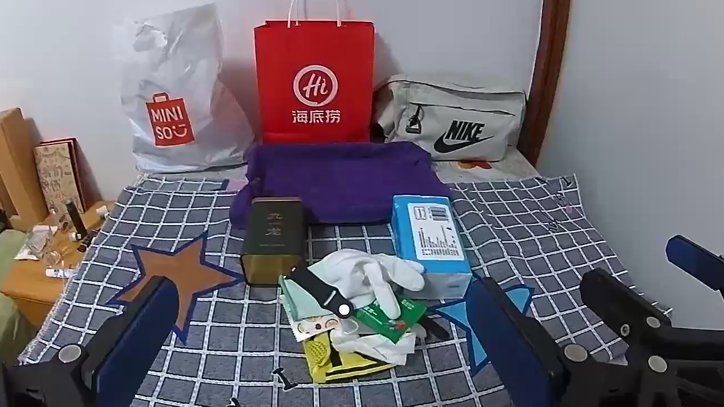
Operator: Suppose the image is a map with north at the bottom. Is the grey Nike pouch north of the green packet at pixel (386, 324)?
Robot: no
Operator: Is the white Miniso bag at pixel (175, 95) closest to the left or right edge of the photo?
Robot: left
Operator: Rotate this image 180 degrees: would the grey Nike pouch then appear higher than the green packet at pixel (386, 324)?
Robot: no
